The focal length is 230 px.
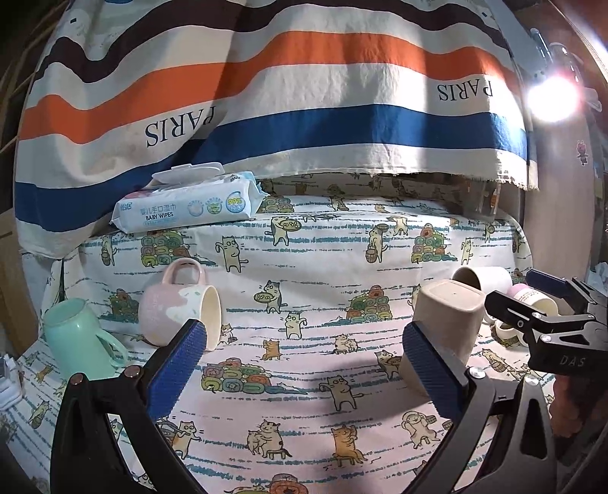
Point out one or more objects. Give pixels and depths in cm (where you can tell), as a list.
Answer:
- desk (304,399): 19.3 cm
- mint-green plastic mug (76,338)

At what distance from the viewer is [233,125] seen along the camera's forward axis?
298mm

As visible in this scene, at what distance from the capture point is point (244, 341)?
0.930ft

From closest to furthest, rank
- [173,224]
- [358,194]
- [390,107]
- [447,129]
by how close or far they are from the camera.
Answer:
[173,224]
[390,107]
[447,129]
[358,194]

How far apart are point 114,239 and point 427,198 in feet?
1.954

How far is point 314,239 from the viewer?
30.4 cm

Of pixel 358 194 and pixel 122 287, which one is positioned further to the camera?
pixel 358 194

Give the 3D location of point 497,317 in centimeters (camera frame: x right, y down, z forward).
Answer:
(14.3, 4.7, 12.3)

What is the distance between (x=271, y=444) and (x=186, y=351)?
0.129m

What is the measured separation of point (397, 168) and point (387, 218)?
8.7 cm

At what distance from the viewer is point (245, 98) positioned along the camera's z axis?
282 millimetres

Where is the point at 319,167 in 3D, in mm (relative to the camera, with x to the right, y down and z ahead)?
(26, -133, 345)

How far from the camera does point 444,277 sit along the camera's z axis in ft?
1.173

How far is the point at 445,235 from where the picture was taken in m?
0.335

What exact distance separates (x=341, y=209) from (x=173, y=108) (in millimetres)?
307

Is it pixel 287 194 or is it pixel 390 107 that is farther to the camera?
pixel 287 194

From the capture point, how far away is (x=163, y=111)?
0.753 ft

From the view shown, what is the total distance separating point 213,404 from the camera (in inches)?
7.12
